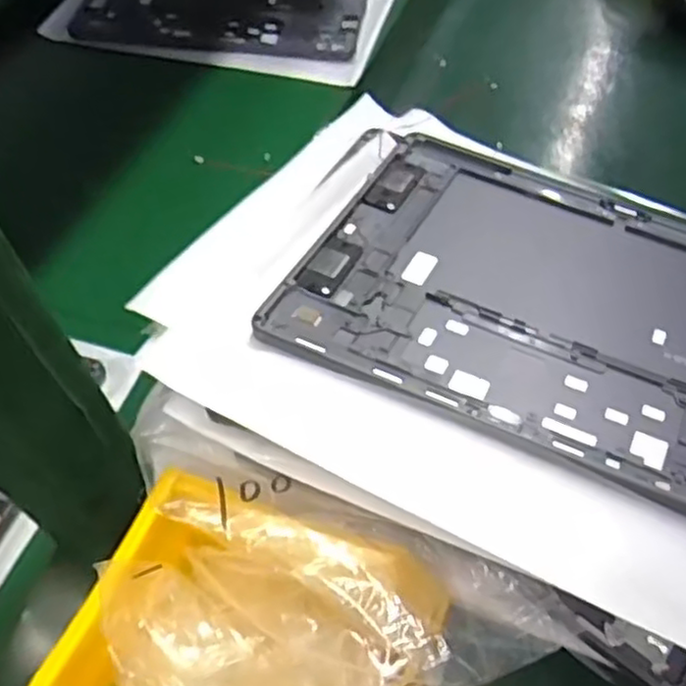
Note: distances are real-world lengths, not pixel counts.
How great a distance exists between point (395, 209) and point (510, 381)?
0.387ft

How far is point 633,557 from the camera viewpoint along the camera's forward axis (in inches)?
9.62

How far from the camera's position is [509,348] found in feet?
1.025

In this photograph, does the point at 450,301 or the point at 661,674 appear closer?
the point at 661,674

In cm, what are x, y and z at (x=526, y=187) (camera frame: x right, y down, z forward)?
(10.0, -8.2, 38.0)

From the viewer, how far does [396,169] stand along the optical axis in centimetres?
39.0

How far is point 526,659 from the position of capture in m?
0.274

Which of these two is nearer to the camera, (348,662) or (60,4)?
(348,662)

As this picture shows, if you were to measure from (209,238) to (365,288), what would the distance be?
87 millimetres

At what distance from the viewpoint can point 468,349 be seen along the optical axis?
31.2 centimetres

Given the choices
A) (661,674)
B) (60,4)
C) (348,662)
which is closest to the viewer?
(661,674)

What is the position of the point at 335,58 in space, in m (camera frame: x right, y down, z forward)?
(-0.002, -0.247, 0.652)

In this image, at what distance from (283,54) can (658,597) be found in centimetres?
56.8

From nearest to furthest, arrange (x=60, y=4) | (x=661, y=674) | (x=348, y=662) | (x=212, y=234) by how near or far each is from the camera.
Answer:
1. (x=661, y=674)
2. (x=348, y=662)
3. (x=212, y=234)
4. (x=60, y=4)

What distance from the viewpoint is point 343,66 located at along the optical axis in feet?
2.121

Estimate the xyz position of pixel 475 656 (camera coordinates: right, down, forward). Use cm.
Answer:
(5.5, 12.8, 27.8)

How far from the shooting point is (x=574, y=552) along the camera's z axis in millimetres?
246

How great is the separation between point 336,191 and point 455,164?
70 millimetres

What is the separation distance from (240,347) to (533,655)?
0.578ft

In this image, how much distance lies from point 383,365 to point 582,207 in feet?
0.488

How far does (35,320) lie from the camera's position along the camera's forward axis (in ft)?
0.857

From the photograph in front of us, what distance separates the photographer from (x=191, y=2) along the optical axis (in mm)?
721
